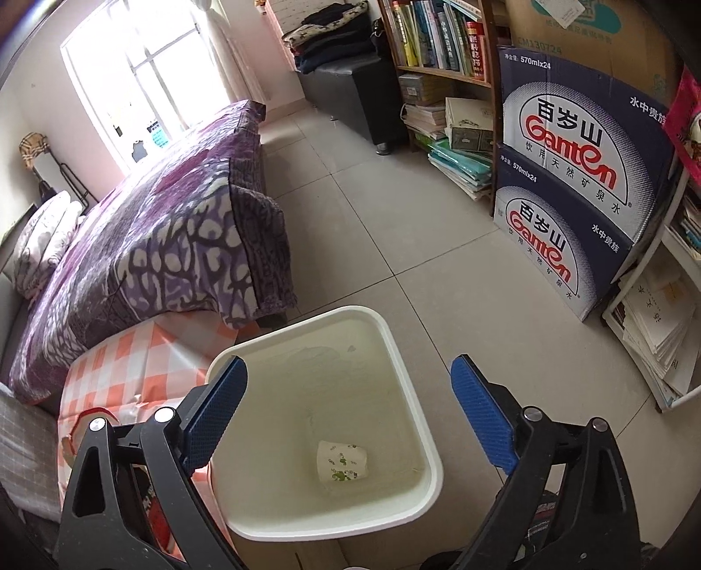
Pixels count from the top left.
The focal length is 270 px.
1. Depth estimate for the surface at [226, 198], please.
39.4 centimeters
2. Give the depth of the surface at [185, 260] relative to the camera.
37.4 centimeters
3. Depth reading at the surface at [457, 251]?
62.1 centimeters
4. depth from camera for the surface at [481, 236]
62.6 centimeters
